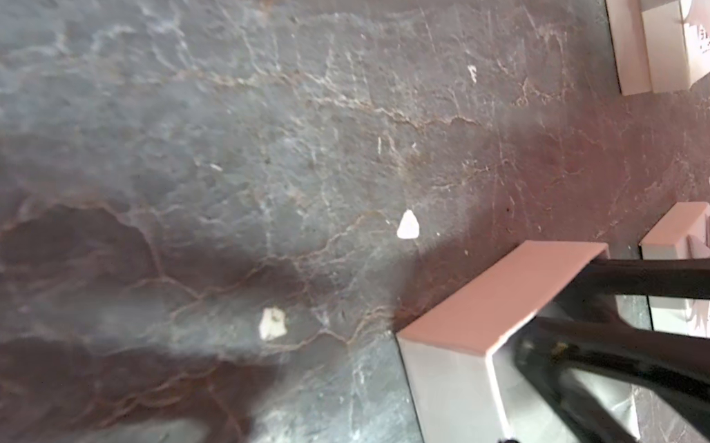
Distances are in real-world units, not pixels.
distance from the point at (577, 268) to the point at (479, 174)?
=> Roughly 0.04 m in a straight line.
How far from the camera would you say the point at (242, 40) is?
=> Roughly 0.11 m from the viewpoint.
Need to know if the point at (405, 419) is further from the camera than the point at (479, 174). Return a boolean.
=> false
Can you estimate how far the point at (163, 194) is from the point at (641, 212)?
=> Around 0.25 m, point to point.
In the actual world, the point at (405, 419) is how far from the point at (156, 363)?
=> Somewhere around 0.07 m.
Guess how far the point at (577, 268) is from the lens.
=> 0.14 m, roughly.
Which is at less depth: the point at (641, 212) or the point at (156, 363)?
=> The point at (156, 363) is nearer the lens.
